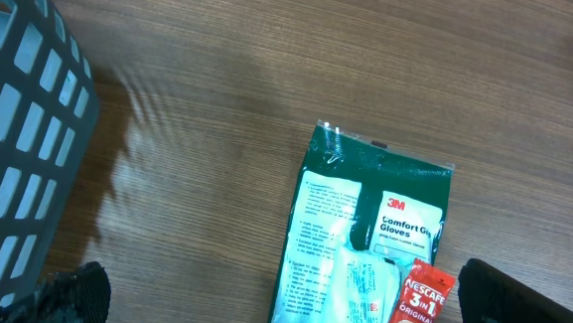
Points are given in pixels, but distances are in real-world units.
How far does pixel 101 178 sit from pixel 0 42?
0.141 m

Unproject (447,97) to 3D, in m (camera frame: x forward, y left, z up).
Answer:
(0.329, -0.166, 0.066)

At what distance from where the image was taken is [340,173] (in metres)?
0.283

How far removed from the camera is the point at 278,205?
0.282 m

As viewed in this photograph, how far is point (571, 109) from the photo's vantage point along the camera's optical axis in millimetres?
347

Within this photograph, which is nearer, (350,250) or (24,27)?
(24,27)

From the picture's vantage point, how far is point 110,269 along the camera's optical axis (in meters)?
0.254

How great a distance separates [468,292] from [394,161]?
20.9 centimetres

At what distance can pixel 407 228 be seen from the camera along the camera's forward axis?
0.276 meters

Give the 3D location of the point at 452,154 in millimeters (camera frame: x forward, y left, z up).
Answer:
(315, -164, 7)

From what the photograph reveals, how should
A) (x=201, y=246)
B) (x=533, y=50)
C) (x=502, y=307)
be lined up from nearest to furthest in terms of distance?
(x=502, y=307), (x=201, y=246), (x=533, y=50)

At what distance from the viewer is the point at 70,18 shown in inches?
11.66

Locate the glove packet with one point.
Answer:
(371, 245)

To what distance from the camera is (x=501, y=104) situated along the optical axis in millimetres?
336

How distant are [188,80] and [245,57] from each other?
0.191ft

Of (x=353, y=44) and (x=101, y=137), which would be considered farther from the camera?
(x=353, y=44)

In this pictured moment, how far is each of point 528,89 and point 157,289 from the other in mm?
418

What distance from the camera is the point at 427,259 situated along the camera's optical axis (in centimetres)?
27.3
